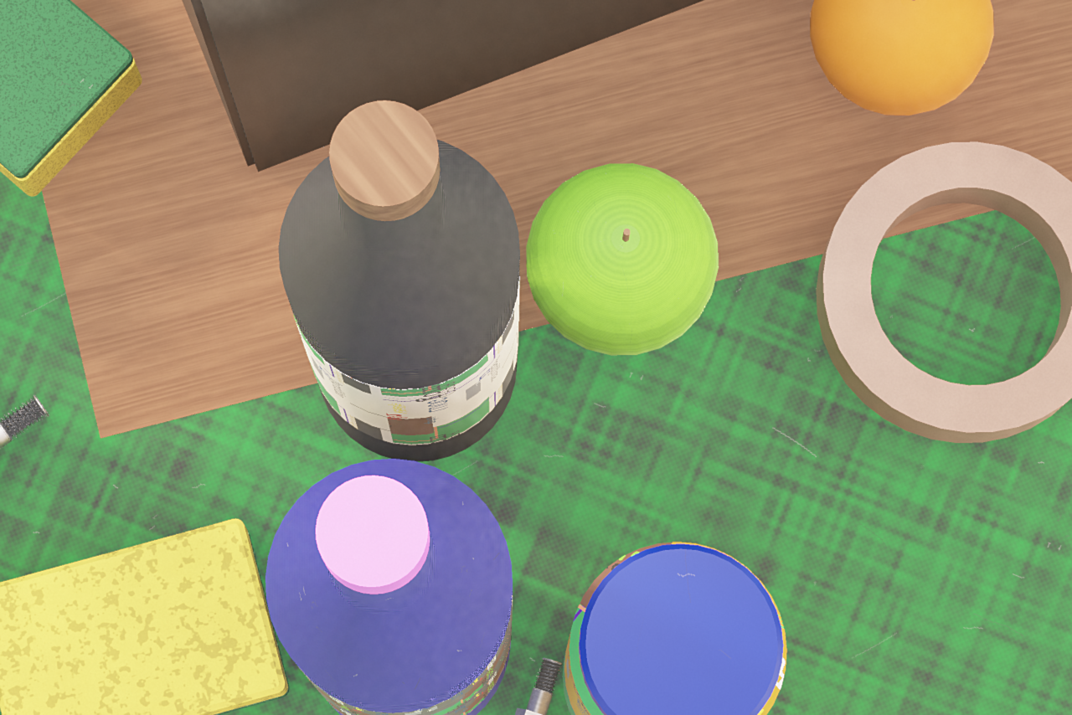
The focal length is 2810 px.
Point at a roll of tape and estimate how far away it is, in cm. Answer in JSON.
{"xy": [859, 325], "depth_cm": 104.5}
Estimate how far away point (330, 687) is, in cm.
85.4
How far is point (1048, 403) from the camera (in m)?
1.040
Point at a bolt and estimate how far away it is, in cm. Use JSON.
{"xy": [542, 689], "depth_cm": 103.3}
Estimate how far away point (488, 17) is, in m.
1.007
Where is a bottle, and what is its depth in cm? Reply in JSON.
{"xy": [404, 285], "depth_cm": 83.9}
